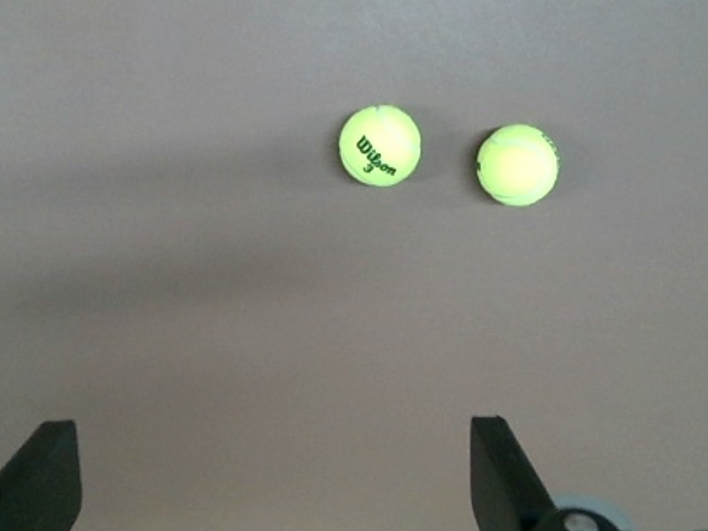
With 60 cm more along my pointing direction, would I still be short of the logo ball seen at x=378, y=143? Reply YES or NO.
NO
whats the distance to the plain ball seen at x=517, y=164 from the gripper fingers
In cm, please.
about 41.5 cm
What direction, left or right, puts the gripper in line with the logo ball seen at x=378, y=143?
right
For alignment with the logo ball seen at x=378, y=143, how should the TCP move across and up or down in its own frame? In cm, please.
6.1 cm right, 5.1 cm up
